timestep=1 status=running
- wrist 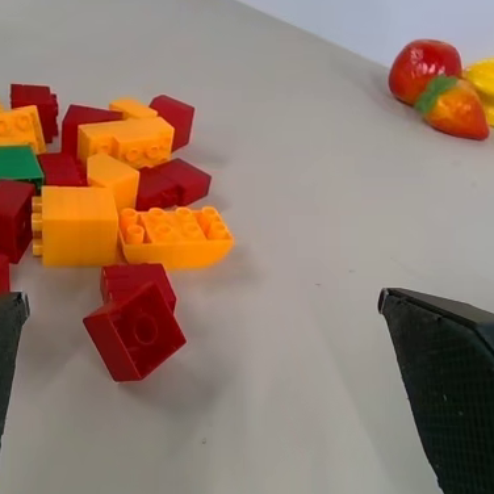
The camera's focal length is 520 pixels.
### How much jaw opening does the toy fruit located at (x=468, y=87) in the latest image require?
48 mm wide.

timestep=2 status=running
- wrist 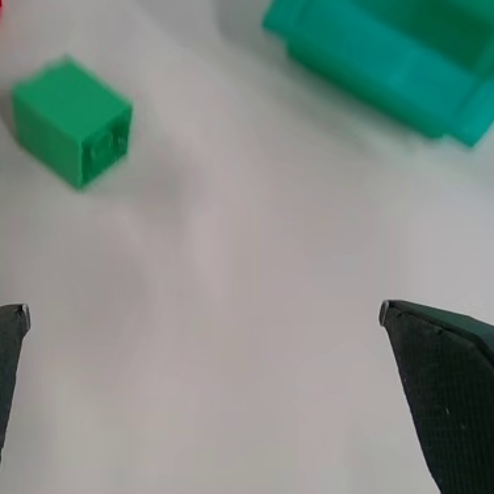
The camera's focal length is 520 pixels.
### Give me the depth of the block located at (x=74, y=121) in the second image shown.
About 201 mm from the camera.

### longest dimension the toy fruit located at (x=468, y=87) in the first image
Looks like 79 mm.

